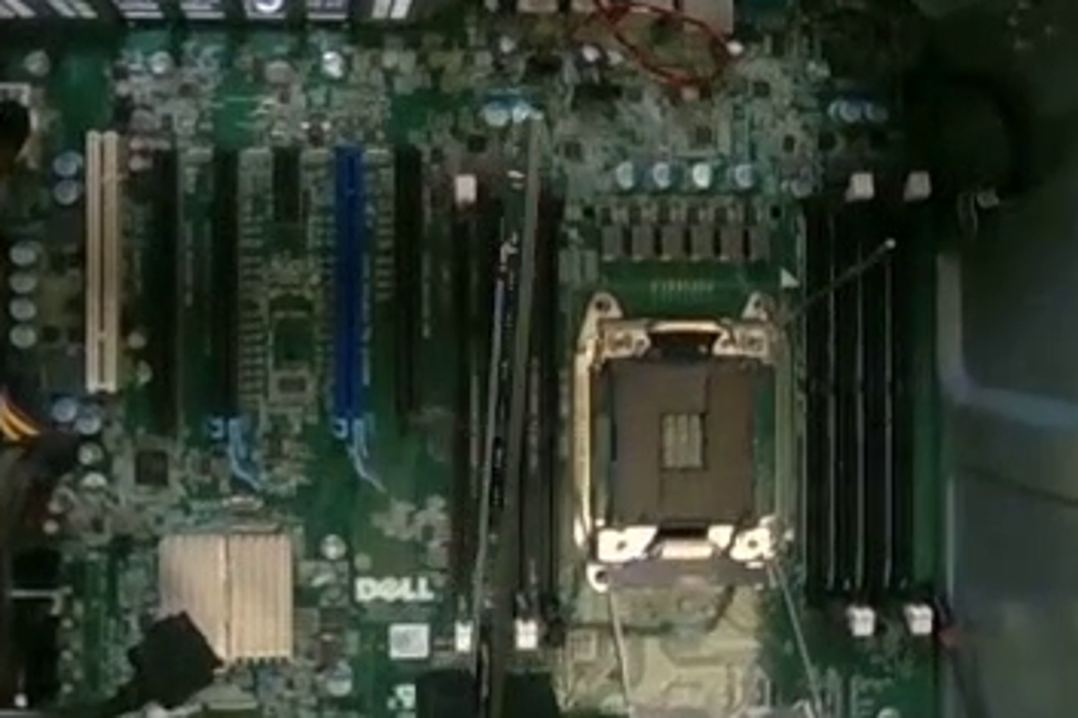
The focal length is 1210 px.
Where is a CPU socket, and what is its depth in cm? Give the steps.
Pixel: (673, 392)
Edges: (674, 322), (674, 582)
Apparent size = 582 − 322 = 260 px
Actual size ≈ 8.9 cm
Distance from the camera = focal length × actual size ÷ apparent size = 1210 × 8.9 ÷ 260 = 41.4 cm
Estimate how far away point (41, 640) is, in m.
0.40
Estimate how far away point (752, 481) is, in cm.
42.0
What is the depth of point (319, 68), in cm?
41.6
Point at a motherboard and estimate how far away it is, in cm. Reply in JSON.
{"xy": [291, 239], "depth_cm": 41.4}
